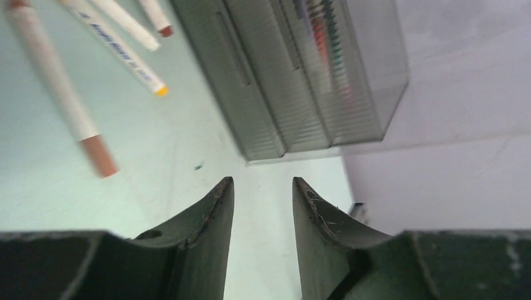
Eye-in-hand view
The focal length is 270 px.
Tell me the along-axis distance from the gripper's tips to the white marker at [159, 87]. Tell me briefly.
About 0.114 m along the axis.
Gripper aimed at the white marker at [159, 87], within 0.04 m? True or false?
False
